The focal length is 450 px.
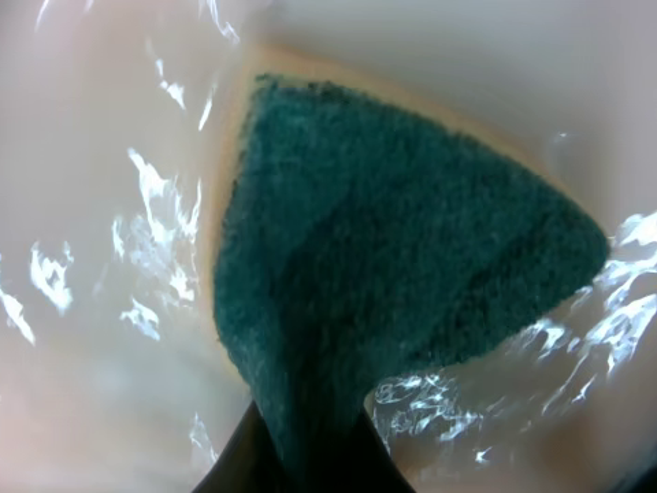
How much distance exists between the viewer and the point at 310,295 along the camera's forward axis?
7.9 centimetres

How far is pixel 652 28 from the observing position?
0.077 m

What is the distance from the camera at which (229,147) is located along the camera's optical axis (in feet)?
0.245

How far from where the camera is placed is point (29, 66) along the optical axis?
65 millimetres

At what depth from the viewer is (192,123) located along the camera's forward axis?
7.3 centimetres

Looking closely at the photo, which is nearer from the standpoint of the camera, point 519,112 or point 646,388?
point 519,112

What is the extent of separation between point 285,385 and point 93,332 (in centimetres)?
3.9

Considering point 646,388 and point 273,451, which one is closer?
point 273,451

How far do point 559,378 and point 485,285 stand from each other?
0.033 meters

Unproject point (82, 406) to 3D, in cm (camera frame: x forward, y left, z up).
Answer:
(8.8, 5.0, -3.3)

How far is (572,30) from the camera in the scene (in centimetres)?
7.6

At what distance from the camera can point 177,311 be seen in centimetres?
8.4

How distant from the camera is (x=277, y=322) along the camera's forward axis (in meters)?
0.079

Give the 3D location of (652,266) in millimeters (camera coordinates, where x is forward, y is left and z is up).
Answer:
(96, -68, -4)

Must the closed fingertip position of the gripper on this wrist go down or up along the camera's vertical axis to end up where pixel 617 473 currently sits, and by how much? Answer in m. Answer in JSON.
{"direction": "down", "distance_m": 0.022}

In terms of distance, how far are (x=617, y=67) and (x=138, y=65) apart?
3.21 inches

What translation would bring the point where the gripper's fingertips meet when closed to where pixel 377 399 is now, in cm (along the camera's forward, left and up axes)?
(0.0, -1.6, 0.2)

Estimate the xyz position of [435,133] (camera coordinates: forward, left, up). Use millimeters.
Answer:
(79, -19, 20)

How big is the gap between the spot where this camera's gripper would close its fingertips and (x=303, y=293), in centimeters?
3.0

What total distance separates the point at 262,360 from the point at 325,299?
0.052 feet

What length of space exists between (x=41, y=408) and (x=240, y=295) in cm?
4.9

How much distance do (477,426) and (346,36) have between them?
8.7 centimetres

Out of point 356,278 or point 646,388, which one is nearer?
point 356,278

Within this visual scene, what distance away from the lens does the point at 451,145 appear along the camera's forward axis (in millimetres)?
80

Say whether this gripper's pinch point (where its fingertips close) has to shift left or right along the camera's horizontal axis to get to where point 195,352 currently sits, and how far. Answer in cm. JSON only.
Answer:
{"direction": "left", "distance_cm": 2.1}
